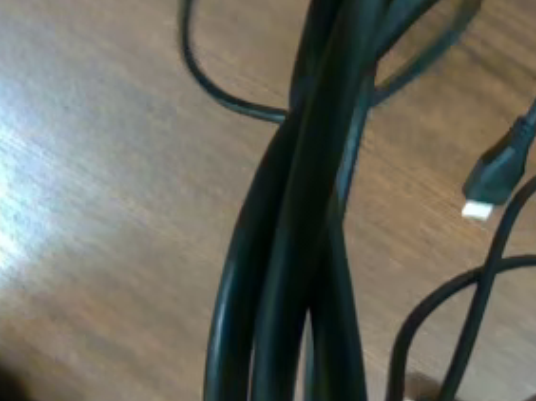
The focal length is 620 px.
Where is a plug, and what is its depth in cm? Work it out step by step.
Position in the image: (497, 175)
Endpoints: (471, 217), (528, 122)
Size in the image = sqrt((528 - 471)^2 + (217 - 122)^2) = 111 px
Actual size ≈ 6.0 cm
Depth = focal length * actual size / size in the image = 620 * 6.0 / 111 = 33.5 cm
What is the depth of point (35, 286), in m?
0.388
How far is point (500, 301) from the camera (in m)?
0.352
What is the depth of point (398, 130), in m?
0.348
